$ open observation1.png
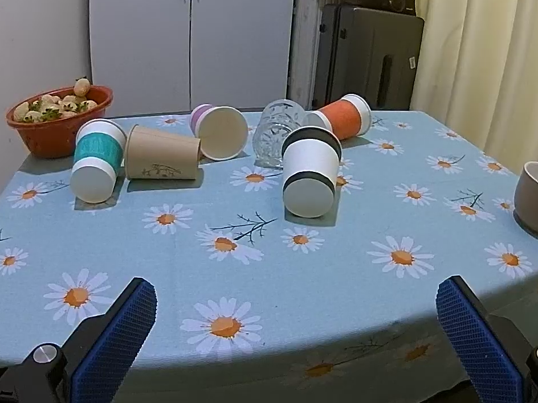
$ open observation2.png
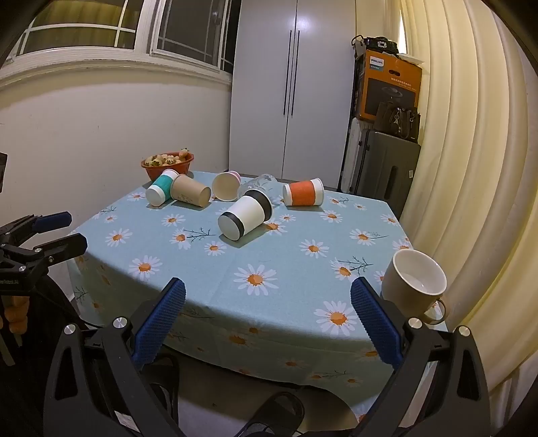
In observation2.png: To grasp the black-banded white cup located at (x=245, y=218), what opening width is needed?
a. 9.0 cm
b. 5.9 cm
b
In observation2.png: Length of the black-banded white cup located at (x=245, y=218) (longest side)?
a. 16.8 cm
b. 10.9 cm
b
